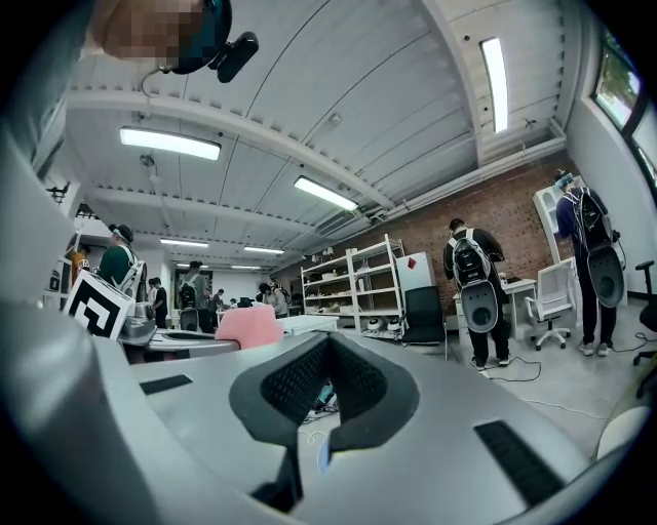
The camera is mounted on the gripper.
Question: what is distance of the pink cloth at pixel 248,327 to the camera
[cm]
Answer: 18

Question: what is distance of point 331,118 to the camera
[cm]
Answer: 142

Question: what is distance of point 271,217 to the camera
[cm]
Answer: 341

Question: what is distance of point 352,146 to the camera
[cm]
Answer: 184

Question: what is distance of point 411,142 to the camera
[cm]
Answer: 175

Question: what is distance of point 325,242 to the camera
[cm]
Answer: 501

